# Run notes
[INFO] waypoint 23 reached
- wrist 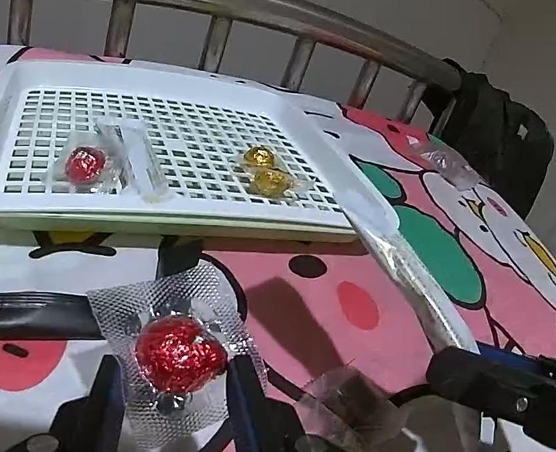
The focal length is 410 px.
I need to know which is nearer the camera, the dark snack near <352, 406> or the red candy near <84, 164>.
the dark snack
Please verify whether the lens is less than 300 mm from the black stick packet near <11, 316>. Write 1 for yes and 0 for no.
1
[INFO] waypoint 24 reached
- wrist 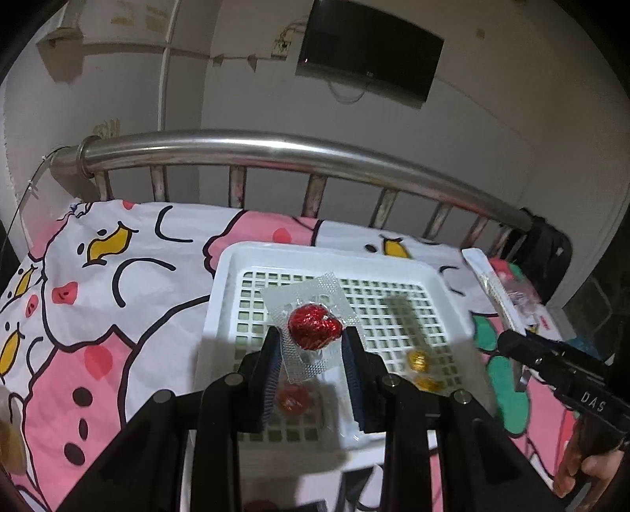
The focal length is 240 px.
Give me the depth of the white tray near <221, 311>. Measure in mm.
222 mm
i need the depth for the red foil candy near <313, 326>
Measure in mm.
120 mm
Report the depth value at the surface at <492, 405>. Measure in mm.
189 mm
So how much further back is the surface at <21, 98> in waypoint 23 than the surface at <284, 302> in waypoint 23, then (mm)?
62 mm
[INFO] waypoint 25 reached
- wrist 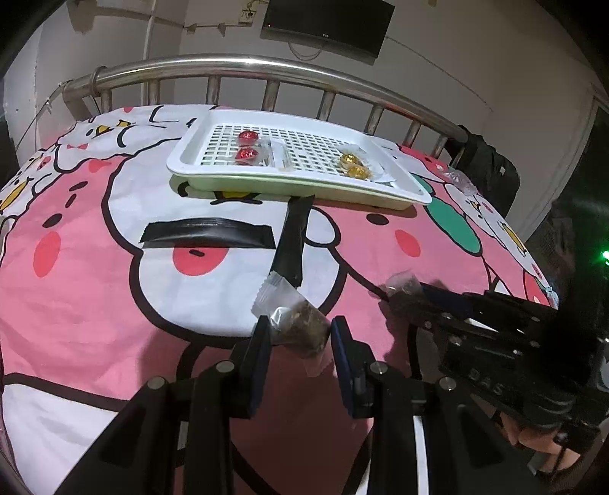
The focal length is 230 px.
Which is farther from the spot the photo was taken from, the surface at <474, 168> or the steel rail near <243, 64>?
the surface at <474, 168>
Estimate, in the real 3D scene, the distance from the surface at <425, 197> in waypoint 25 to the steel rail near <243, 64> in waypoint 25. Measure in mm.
446 mm
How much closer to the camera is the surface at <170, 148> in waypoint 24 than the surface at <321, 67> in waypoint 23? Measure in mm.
1452 mm
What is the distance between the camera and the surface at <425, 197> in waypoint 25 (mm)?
265 mm
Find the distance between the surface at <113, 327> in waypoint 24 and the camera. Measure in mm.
197 mm
